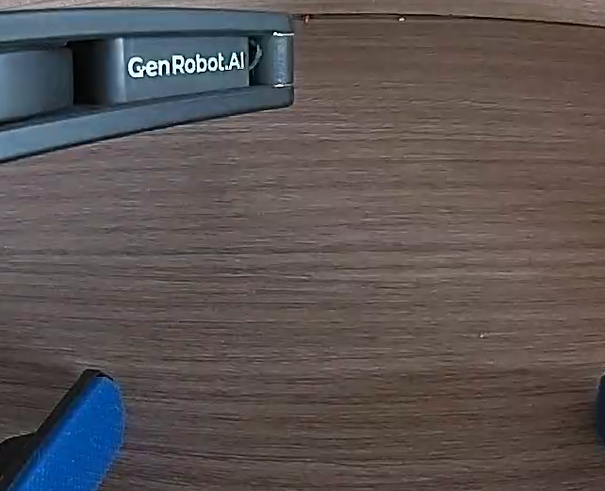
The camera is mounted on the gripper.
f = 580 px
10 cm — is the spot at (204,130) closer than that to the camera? no
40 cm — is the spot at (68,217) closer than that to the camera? yes
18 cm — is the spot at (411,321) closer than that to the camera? yes
